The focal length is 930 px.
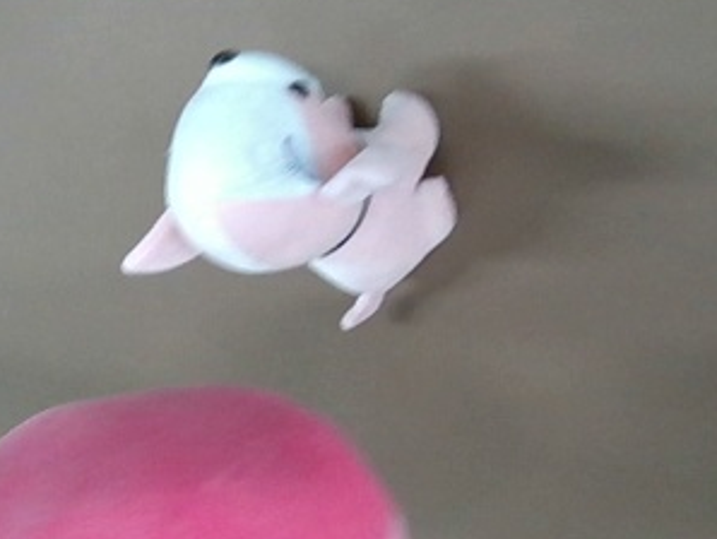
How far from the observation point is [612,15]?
50.7 cm

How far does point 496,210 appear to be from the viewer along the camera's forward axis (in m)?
0.569

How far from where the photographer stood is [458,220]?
0.584 metres

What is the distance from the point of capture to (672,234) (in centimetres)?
52.4

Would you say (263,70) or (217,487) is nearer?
(217,487)

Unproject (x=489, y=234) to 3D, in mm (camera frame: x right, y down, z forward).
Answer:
(79, -21, 576)

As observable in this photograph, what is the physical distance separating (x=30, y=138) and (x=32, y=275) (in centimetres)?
12.2

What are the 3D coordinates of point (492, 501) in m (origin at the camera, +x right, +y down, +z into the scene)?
(0.088, 0.154, 0.626)

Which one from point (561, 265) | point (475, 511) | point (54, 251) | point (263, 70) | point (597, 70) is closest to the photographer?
point (263, 70)

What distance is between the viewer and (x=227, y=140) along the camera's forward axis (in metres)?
0.449

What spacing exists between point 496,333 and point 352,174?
192 millimetres

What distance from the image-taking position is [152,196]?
2.296 feet

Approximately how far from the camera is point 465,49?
55.1 cm

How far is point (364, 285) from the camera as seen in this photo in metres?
0.565

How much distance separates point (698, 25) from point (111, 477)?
414 millimetres

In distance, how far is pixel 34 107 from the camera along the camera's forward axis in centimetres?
73.5

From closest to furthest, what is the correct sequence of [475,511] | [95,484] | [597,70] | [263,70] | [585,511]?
[95,484], [263,70], [597,70], [585,511], [475,511]

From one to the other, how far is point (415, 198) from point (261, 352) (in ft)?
0.655

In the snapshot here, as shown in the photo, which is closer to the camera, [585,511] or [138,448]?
[138,448]

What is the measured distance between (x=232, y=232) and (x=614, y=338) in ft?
0.785

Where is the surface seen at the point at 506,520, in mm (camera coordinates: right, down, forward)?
(97, 167, 625)

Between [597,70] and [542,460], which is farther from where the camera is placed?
[542,460]

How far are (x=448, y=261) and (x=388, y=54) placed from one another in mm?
134
